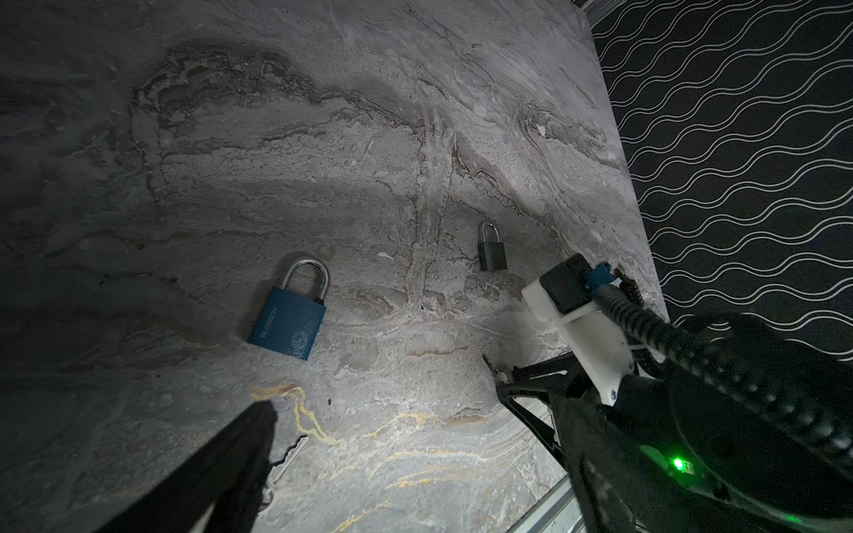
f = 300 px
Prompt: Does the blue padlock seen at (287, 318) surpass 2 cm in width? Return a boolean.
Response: True

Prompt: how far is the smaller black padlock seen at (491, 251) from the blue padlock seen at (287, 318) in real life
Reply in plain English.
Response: Somewhere around 20.5 cm.

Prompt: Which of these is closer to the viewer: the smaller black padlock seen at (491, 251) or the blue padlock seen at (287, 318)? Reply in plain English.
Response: The blue padlock, I think.

